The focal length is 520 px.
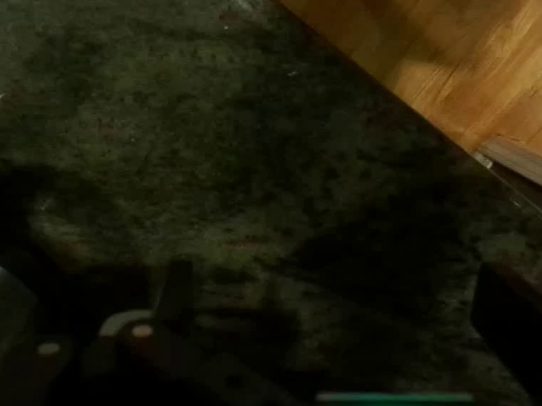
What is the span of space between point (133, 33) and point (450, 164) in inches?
9.34

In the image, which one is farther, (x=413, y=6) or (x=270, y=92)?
(x=413, y=6)

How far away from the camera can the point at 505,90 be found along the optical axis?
1.328m

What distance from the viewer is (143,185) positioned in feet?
1.210

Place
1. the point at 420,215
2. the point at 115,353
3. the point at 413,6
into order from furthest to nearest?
the point at 413,6 → the point at 420,215 → the point at 115,353

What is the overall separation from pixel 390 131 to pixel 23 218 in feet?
0.883

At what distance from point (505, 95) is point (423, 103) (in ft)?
0.654

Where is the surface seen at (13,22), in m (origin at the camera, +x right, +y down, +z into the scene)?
(-0.163, -0.114, 0.325)

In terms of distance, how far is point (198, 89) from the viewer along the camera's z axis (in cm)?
35.1

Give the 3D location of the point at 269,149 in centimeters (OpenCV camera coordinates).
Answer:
(-0.2, -3.7, 37.0)

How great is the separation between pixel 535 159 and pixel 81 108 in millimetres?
1064

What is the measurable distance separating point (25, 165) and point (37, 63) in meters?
0.070

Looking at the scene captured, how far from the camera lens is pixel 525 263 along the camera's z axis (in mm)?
423

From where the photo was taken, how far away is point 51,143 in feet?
1.155

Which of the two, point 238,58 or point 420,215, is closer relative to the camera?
point 238,58

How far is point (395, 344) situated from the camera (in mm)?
438

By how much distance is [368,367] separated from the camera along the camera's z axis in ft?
1.458

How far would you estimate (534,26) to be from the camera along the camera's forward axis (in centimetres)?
128.1

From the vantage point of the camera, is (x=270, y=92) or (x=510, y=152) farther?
(x=510, y=152)

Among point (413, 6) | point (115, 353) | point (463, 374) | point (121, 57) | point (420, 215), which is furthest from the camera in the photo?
point (413, 6)

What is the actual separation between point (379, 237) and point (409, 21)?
3.212 feet

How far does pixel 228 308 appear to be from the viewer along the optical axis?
0.410m

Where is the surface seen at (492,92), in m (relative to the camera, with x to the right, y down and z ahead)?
(0.532, -0.267, 1.326)
